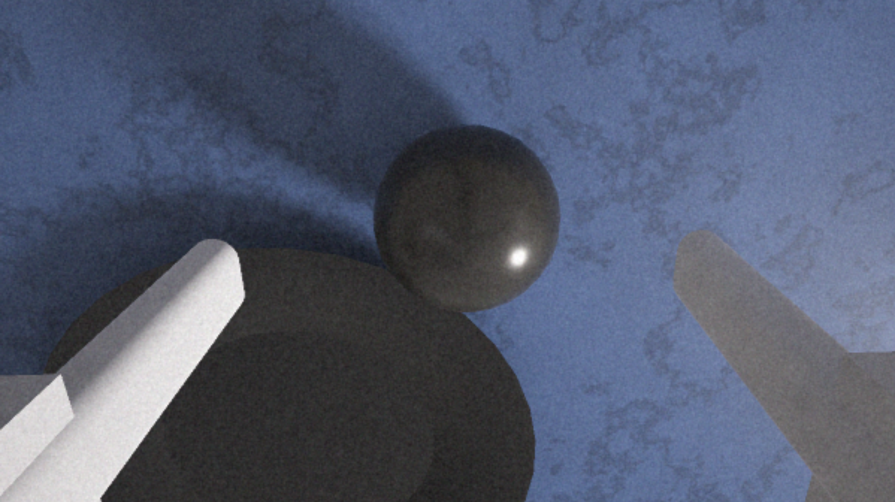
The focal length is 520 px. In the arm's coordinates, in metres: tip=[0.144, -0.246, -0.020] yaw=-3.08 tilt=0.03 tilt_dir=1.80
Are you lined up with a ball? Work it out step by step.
Ball: at (466, 217)
Where the gripper would land: (459, 221)
Offset right in the picture ≈ 0.002 m
Offset up in the picture ≈ 0.001 m
Picture right, in the arm's axes = (cos(yaw), sin(yaw)) = (cos(-3.08), sin(-3.08)) = (-0.998, -0.062)
Picture up, in the arm's axes = (-sin(yaw), cos(yaw)) = (0.062, -0.998)
Move = offset right · picture right + offset up · picture up = 0.002 · (-0.998, -0.062) + 0.001 · (0.062, -0.998) = (-0.002, -0.001) m
Goal = tip + move = (0.144, -0.246) + (-0.002, -0.001) = (0.142, -0.247) m
Length of the move = √((-0.002)² + (-0.001)²) = 0.002 m
Lined up (within 0.02 m)? 0.002 < 0.02, so yes
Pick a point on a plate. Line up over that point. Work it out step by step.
Plate: at (324, 419)
Where the gripper would land: (459, 221)
Offset right in the picture ≈ -0.066 m
Offset up in the picture ≈ -0.132 m
Picture right, in the arm's axes = (cos(yaw), sin(yaw)) = (cos(-3.08), sin(-3.08)) = (-0.998, -0.062)
Picture up, in the arm's axes = (-sin(yaw), cos(yaw)) = (0.062, -0.998)
Move = offset right · picture right + offset up · picture up = -0.066 · (-0.998, -0.062) + (-0.132) · (0.062, -0.998) = (0.058, 0.136) m
Goal = tip + move = (0.144, -0.246) + (0.058, 0.136) = (0.202, -0.110) m
Length of the move = √(0.058² + 0.136²) = 0.148 m
Lined up already (within 0.02 m)? 0.148 ≥ 0.02, so no
